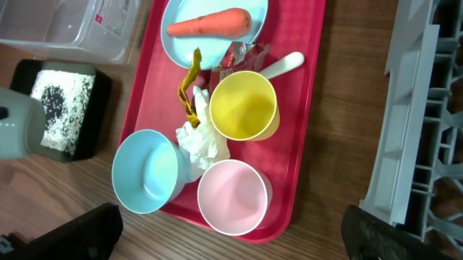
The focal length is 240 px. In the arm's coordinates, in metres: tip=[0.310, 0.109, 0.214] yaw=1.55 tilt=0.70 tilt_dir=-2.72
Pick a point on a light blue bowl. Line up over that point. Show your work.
Light blue bowl: at (152, 167)
Going straight down, the gripper lands at: (287, 187)
Offset right in the picture: about -0.218 m
Offset up in the picture: about 0.028 m
Picture right, in the arm's axes = (cos(yaw), sin(yaw)) = (cos(1.55), sin(1.55)) = (0.021, 1.000)
Picture up, in the arm's axes = (-sin(yaw), cos(yaw)) = (-1.000, 0.021)
Move = offset right * picture right + offset up * picture up = -0.218 * (0.021, 1.000) + 0.028 * (-1.000, 0.021) = (-0.033, -0.217) m
New position = tip + move = (0.310, 0.109) + (-0.033, -0.217) = (0.277, -0.108) m
Distance to move = sqrt((-0.033)^2 + (-0.217)^2) = 0.219 m
Lined up before the move (within 0.02 m)? 0.219 >= 0.02, so no
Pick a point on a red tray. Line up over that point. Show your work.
Red tray: at (291, 31)
Going straight down, the gripper lands at: (287, 187)
Offset right in the picture: about 0.014 m
Offset up in the picture: about 0.217 m
Picture right, in the arm's axes = (cos(yaw), sin(yaw)) = (cos(1.55), sin(1.55)) = (0.021, 1.000)
Picture up, in the arm's axes = (-sin(yaw), cos(yaw)) = (-1.000, 0.021)
Move = offset right * picture right + offset up * picture up = 0.014 * (0.021, 1.000) + 0.217 * (-1.000, 0.021) = (-0.217, 0.019) m
New position = tip + move = (0.310, 0.109) + (-0.217, 0.019) = (0.093, 0.128) m
Distance to move = sqrt((-0.217)^2 + 0.019^2) = 0.218 m
Lined up before the move (within 0.02 m)? 0.218 >= 0.02, so no
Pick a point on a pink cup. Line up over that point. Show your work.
Pink cup: at (234, 188)
Going straight down, the gripper lands at: (287, 187)
Offset right in the picture: about -0.069 m
Offset up in the picture: about -0.002 m
Picture right, in the arm's axes = (cos(yaw), sin(yaw)) = (cos(1.55), sin(1.55)) = (0.021, 1.000)
Picture up, in the arm's axes = (-sin(yaw), cos(yaw)) = (-1.000, 0.021)
Move = offset right * picture right + offset up * picture up = -0.069 * (0.021, 1.000) + (-0.002) * (-1.000, 0.021) = (0.001, -0.069) m
New position = tip + move = (0.310, 0.109) + (0.001, -0.069) = (0.311, 0.040) m
Distance to move = sqrt(0.001^2 + (-0.069)^2) = 0.069 m
Lined up before the move (within 0.02 m)? 0.069 >= 0.02, so no
